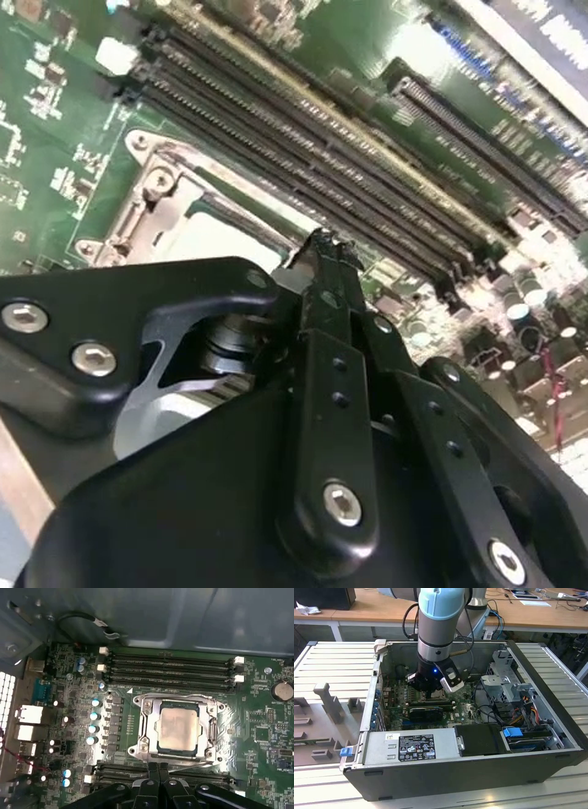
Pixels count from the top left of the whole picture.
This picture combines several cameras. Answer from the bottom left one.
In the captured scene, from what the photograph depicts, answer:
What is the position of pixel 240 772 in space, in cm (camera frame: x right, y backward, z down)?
(10.0, -19.1, 7.6)

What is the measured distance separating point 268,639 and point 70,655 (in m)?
0.214

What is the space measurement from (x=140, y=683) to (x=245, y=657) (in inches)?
4.92

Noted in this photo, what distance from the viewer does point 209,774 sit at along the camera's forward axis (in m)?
0.190

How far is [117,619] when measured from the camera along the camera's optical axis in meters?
0.173

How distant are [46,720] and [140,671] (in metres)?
0.113

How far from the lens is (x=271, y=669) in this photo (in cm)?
20.7

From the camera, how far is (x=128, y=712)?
204 millimetres

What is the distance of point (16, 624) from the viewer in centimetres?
13.9

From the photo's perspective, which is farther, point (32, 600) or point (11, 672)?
point (11, 672)

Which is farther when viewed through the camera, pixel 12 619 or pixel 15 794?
pixel 15 794

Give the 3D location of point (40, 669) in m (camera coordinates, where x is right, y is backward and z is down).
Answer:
(-0.109, -0.189, -0.032)

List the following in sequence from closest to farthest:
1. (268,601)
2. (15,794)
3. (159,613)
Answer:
(268,601)
(159,613)
(15,794)

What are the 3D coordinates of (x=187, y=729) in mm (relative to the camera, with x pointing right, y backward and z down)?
(44, -192, 30)

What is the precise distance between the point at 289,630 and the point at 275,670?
0.059 metres

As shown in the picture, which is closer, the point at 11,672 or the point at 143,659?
the point at 11,672

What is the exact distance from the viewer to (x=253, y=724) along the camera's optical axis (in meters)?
0.198

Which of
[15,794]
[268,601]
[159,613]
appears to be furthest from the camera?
[15,794]

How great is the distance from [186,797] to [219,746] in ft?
0.382

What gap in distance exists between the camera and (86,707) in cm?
20.6

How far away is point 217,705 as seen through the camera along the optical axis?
0.201 meters

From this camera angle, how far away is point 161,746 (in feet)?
0.626

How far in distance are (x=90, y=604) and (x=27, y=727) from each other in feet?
0.425
